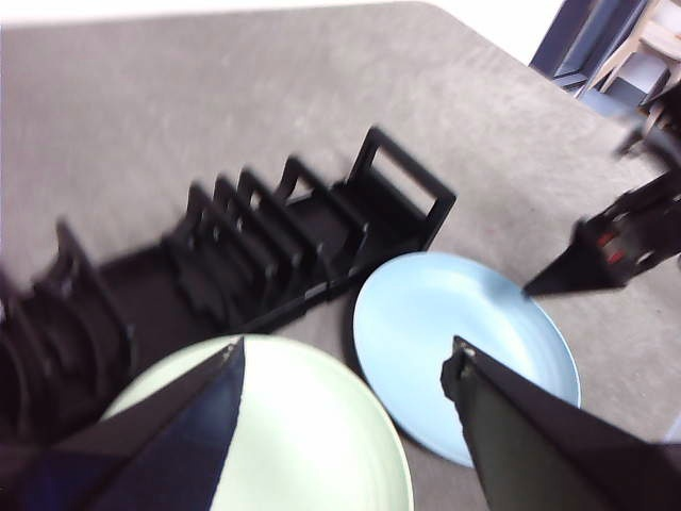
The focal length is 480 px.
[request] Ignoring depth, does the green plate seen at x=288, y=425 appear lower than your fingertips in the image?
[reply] yes
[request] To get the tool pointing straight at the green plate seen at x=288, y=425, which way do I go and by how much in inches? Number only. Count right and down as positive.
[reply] [-1.7, 6.4]
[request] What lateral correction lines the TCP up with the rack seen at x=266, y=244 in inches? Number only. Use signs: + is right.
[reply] -2.5
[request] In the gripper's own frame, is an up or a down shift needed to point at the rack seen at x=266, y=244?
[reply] down
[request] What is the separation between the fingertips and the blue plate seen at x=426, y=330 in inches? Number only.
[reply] 12.3
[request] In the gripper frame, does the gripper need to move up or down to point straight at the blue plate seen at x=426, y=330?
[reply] down
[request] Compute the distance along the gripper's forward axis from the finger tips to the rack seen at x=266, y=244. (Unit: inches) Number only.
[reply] 9.2
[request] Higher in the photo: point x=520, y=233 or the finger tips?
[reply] point x=520, y=233
